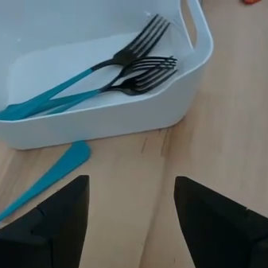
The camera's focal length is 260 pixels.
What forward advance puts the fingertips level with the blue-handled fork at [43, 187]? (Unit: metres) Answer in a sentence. To be level with the blue-handled fork at [43, 187], the gripper must still advance 0.102 m.
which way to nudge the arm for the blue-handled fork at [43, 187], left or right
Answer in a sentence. Relative to the end effector, the blue-handled fork at [43, 187] falls on the left.
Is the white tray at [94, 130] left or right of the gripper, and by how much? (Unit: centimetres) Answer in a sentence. The left/right gap between the gripper fingers and the white tray at [94, 130] measures 2.6 cm left.
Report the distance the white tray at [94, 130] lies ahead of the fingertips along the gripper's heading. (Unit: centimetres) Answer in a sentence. The gripper's remaining advance to be level with the white tray at [94, 130] is 11.6 cm.
